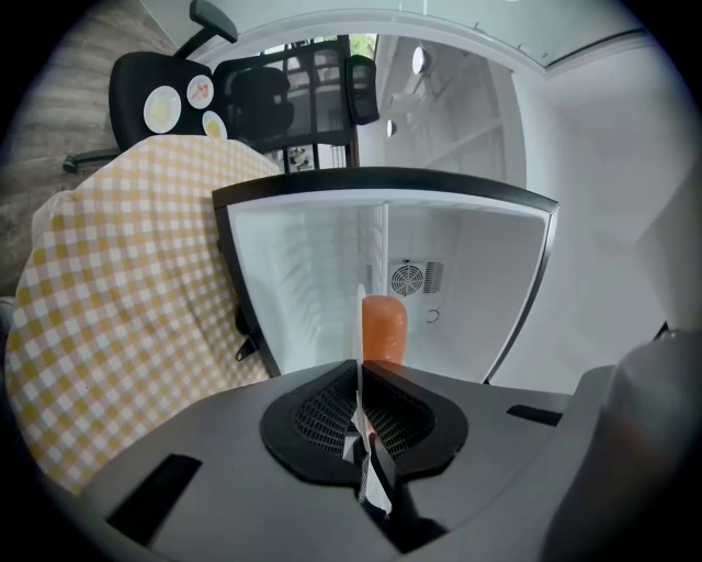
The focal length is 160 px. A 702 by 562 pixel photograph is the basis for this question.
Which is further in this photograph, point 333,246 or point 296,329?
point 333,246

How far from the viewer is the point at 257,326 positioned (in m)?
0.216

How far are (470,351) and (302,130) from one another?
44.24 inches

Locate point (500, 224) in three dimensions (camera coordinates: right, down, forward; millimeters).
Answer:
(258, -97, 231)

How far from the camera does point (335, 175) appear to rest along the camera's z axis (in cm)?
14.0

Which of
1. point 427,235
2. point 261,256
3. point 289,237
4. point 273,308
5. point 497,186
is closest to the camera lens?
point 497,186

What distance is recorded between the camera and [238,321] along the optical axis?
0.227m

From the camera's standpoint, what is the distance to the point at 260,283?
0.211 meters

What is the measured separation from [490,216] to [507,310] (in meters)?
0.175

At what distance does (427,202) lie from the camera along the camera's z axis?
0.176m

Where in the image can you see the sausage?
[384,327]

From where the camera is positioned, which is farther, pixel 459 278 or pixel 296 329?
pixel 459 278

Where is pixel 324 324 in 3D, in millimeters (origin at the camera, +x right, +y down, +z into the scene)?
(-92, 133, 473)

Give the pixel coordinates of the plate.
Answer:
(361, 325)

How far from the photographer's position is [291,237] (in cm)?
30.6

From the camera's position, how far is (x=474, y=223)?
30.6 cm

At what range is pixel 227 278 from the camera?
0.711 ft

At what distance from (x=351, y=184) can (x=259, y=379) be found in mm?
352

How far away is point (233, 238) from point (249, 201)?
0.049m
